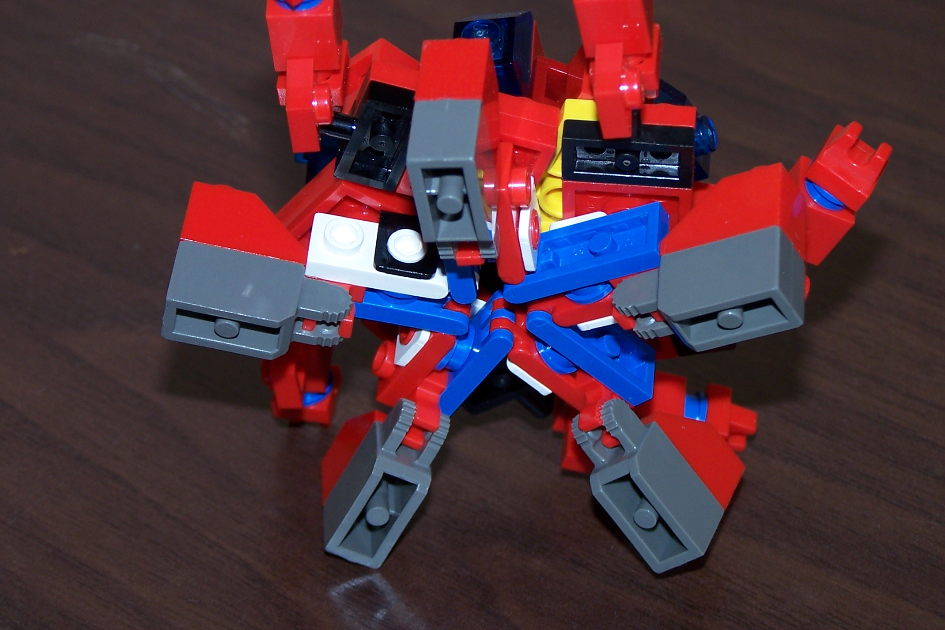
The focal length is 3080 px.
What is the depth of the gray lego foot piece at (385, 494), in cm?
41.3
